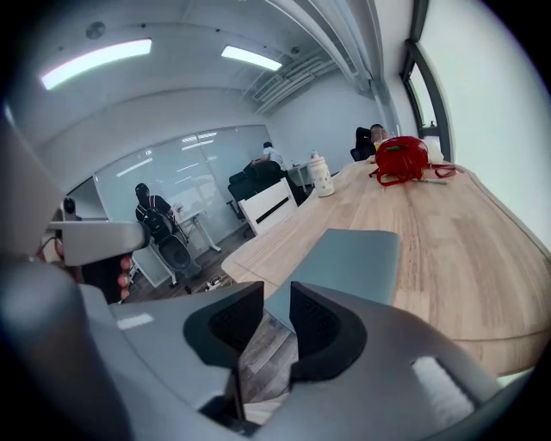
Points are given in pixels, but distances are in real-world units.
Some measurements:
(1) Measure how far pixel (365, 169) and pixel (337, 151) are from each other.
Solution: Approximately 2.73 m.
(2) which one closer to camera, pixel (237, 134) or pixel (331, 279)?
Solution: Pixel (331, 279).
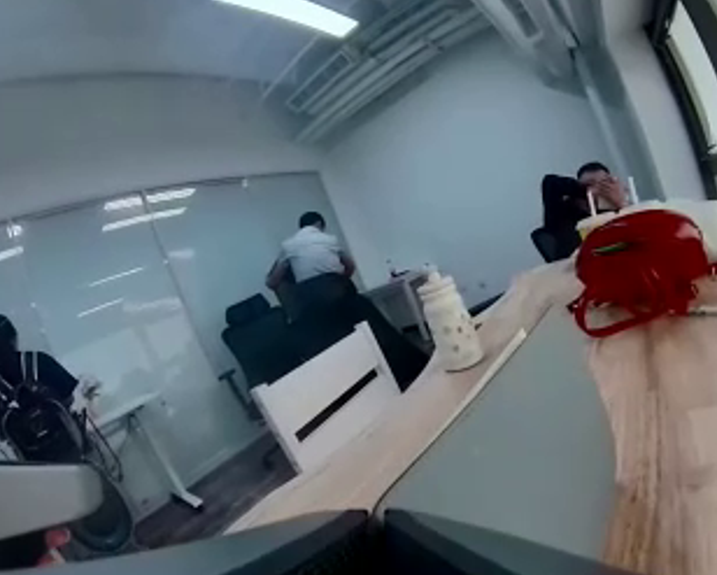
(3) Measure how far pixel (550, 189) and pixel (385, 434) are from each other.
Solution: Approximately 1.68 m.
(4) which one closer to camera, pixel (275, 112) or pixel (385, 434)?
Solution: Pixel (385, 434).
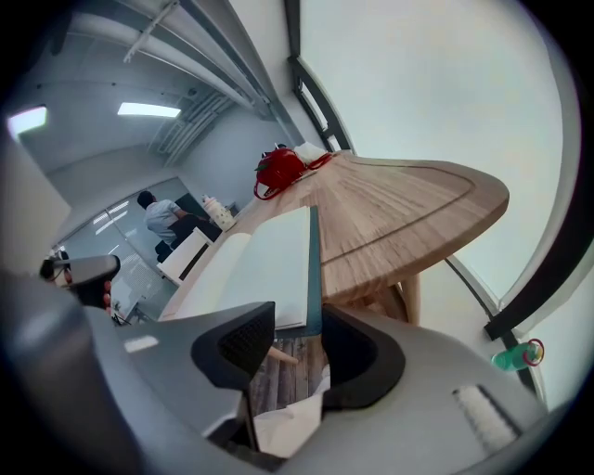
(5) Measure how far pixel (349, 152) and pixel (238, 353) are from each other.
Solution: Approximately 0.66 m.
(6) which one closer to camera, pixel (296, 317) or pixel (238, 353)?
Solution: Pixel (238, 353).
